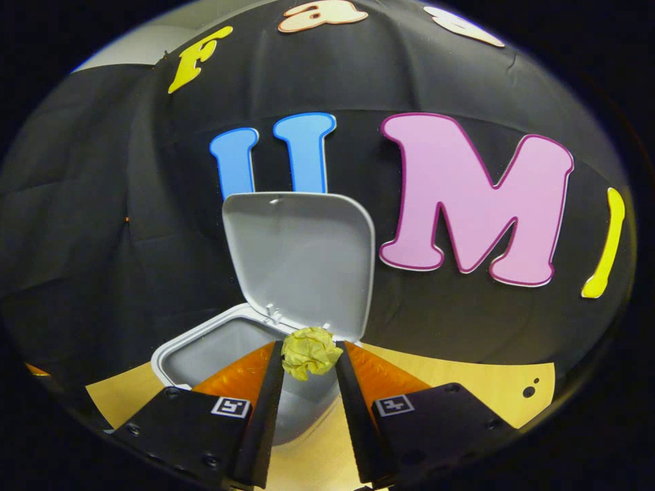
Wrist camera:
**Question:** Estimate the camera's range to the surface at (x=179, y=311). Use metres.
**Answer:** 0.641 meters

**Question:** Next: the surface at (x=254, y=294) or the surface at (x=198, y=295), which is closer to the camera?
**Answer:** the surface at (x=254, y=294)

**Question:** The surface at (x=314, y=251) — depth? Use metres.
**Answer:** 0.213 meters

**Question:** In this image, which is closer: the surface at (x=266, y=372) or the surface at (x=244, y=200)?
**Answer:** the surface at (x=266, y=372)

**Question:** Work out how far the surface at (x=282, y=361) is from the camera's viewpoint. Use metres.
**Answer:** 0.111 meters

